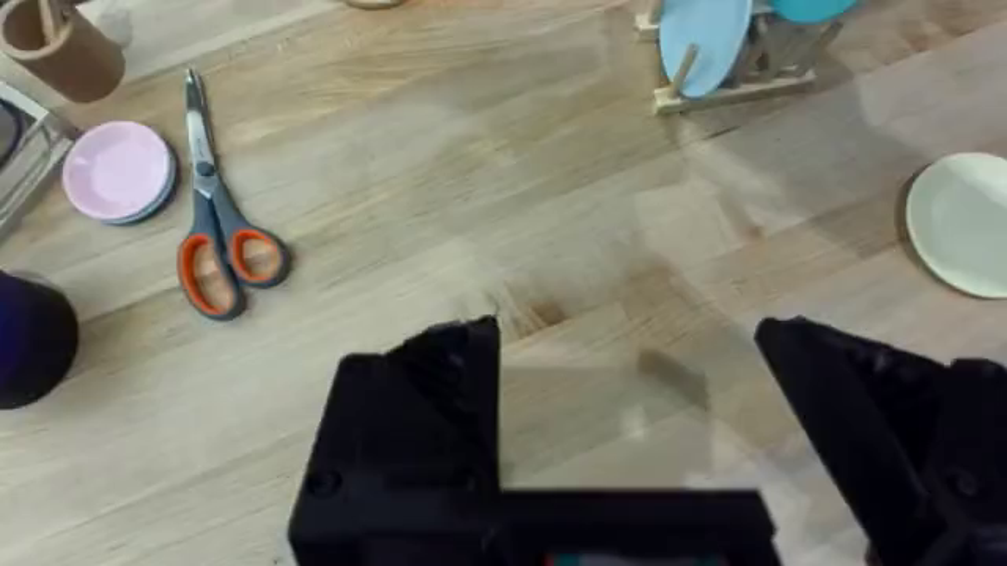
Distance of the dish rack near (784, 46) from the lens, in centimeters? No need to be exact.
42 centimeters
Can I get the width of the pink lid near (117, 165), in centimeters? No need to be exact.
8 centimeters
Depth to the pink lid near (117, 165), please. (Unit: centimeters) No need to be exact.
44 centimeters
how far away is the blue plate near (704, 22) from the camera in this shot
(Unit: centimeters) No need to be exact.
41 centimeters
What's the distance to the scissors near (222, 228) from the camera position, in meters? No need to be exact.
0.43 meters
